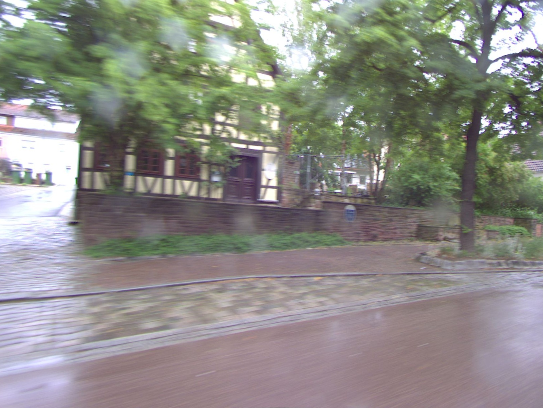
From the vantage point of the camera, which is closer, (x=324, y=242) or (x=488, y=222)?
(x=324, y=242)

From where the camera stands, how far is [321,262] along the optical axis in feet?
27.2

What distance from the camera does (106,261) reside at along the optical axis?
7.52 meters

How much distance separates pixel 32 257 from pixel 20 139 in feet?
138

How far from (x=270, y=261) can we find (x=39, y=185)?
80.2 feet

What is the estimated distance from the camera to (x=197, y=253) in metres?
9.00

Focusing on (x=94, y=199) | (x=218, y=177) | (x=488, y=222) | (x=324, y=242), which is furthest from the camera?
(x=488, y=222)

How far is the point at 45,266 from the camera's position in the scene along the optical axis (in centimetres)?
698

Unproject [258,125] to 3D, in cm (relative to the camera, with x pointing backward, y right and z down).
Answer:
(-922, -35, -206)

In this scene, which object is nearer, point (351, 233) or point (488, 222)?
point (351, 233)

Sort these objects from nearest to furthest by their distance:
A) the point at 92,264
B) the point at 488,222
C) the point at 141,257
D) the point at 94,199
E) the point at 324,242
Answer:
1. the point at 92,264
2. the point at 141,257
3. the point at 94,199
4. the point at 324,242
5. the point at 488,222

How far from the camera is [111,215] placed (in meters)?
9.11

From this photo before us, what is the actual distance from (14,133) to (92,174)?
37.5m

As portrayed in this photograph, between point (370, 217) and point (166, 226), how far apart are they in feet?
25.9

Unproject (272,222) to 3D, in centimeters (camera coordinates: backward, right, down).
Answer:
(-1128, 2, 61)

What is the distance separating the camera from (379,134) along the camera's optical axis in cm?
992

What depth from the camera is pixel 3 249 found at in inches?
323

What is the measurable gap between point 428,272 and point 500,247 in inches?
133

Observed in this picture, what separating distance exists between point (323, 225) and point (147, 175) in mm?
7217

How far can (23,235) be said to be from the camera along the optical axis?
9.54 m

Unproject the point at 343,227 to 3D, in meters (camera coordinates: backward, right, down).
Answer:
(-12.75, 2.76, 0.88)

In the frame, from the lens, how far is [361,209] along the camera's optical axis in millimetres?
13158
